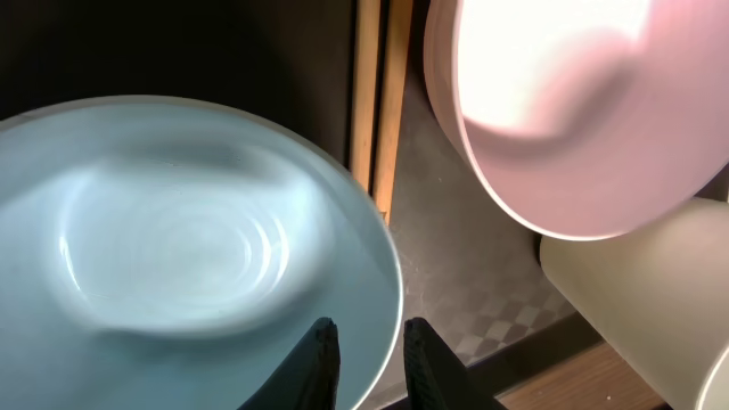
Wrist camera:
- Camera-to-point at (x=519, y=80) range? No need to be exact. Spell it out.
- six inches
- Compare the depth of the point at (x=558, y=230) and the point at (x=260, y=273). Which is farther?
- the point at (x=260, y=273)
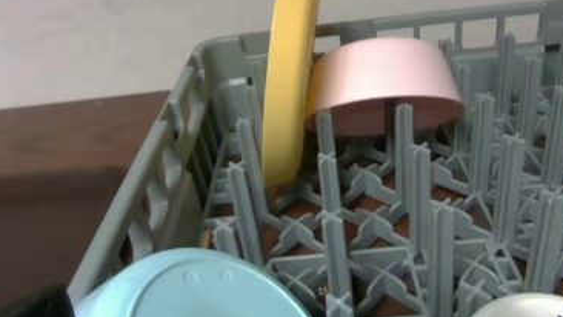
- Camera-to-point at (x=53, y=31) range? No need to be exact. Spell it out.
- twenty-four inches
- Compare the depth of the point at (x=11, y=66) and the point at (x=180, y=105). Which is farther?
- the point at (x=11, y=66)
